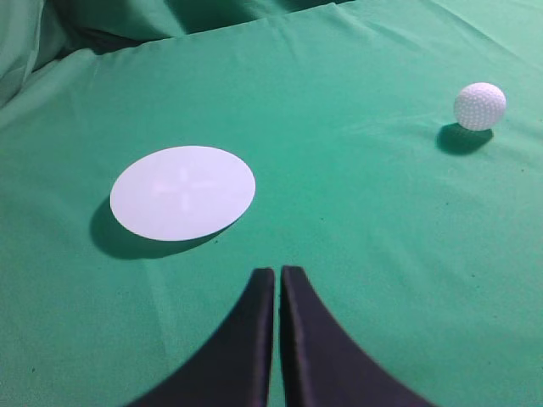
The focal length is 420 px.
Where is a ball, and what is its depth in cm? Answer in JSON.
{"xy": [479, 107], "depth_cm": 34.4}
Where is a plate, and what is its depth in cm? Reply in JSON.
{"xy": [182, 193], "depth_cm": 34.8}
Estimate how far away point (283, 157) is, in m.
0.381
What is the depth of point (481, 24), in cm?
53.6
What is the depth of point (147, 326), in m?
0.265
